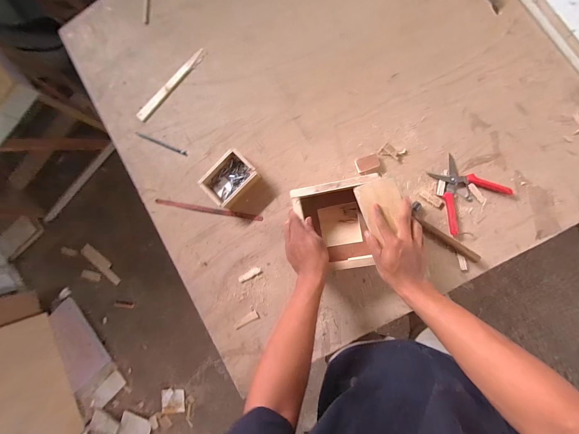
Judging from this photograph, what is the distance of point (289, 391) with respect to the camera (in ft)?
1.188

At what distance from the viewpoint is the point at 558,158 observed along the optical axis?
559 millimetres

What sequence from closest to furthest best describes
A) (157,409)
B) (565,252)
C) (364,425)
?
(364,425)
(565,252)
(157,409)

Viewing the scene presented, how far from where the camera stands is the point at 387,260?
1.557 ft

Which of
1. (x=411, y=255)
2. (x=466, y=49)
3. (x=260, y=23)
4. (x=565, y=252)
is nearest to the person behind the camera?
(x=411, y=255)

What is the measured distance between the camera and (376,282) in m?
0.600

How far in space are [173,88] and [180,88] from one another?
0.024m

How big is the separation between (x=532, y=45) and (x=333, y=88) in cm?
46.0

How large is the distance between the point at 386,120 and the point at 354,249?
0.334 m

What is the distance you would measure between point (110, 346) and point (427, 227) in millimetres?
1862

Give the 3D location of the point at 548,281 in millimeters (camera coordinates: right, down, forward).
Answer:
(1201, 300, 1145)

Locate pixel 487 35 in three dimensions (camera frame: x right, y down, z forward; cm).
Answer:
(47.5, -43.6, 59.3)

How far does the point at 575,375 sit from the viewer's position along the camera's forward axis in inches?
44.29

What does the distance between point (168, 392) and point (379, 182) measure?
5.593 feet

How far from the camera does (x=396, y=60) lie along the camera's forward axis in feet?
2.098

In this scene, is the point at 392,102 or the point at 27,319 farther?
the point at 27,319

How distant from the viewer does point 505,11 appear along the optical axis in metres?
0.588

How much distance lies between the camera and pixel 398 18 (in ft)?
2.122

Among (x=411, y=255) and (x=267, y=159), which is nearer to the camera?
(x=411, y=255)

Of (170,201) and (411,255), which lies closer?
(411,255)

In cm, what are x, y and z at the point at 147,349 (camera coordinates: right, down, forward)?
(-85.6, 80.3, 149.8)

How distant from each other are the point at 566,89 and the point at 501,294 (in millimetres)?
1013

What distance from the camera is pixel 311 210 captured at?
0.602 meters
